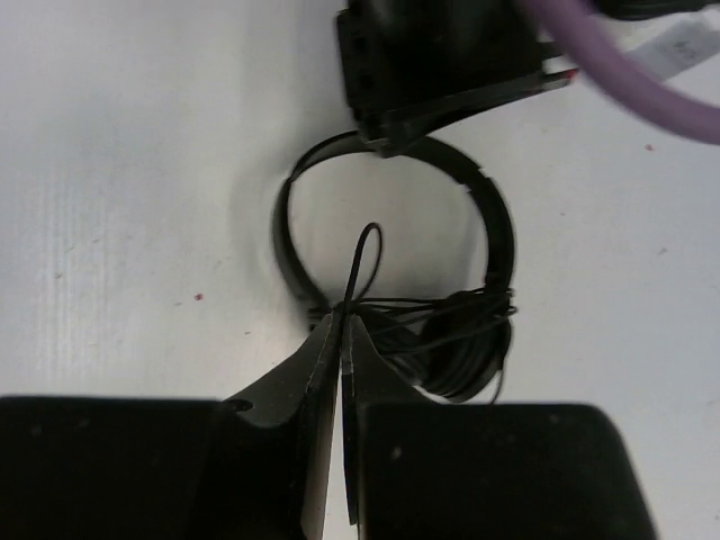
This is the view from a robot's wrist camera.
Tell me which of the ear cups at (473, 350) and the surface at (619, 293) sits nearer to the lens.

ear cups at (473, 350)

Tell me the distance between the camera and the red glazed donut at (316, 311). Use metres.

not in the image

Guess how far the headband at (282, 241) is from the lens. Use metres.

0.267

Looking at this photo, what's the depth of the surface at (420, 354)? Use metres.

0.268

